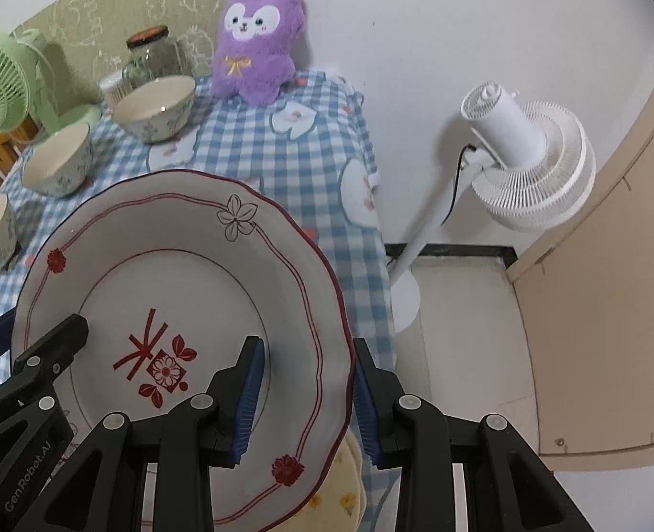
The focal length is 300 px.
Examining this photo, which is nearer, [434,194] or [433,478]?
[433,478]

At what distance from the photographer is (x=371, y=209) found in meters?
0.31

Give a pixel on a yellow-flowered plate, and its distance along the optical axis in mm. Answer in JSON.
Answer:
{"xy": [340, 493], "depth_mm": 152}

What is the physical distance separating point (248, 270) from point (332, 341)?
1.89 inches

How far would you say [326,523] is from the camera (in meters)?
0.14

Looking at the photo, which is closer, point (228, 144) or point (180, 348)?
point (180, 348)

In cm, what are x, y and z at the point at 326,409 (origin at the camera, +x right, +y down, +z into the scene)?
(0.0, 5.0, 9.5)

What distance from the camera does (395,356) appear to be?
244 millimetres

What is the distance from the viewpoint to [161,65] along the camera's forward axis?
33.1 cm

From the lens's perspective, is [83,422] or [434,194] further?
[434,194]

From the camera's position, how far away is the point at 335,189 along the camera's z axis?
31.9 centimetres

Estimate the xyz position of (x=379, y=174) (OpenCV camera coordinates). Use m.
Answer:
(0.137, -0.237, 0.732)

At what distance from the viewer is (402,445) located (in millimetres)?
68

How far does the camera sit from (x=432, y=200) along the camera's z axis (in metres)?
0.84

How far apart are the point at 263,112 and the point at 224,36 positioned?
14.4cm

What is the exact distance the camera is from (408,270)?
1.05m

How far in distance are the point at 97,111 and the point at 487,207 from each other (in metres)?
0.78

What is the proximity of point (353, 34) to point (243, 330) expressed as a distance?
0.52 m
